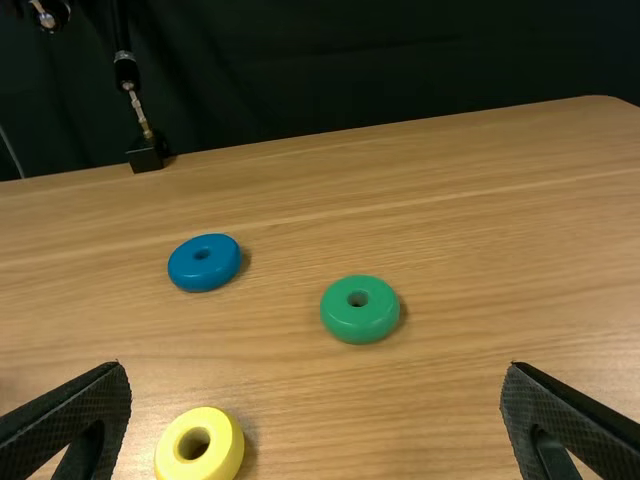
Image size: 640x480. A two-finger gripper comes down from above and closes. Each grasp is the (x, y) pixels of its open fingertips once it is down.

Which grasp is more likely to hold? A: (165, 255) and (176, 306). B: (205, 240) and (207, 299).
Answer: B

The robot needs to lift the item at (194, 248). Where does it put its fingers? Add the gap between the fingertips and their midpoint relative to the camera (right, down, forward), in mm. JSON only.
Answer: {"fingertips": [[160, 284], [251, 250]], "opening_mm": 88, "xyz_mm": [-99, 24, 363]}

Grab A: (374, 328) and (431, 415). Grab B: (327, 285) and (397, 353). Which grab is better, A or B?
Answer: B

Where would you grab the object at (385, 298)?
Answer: [[307, 319], [413, 311]]

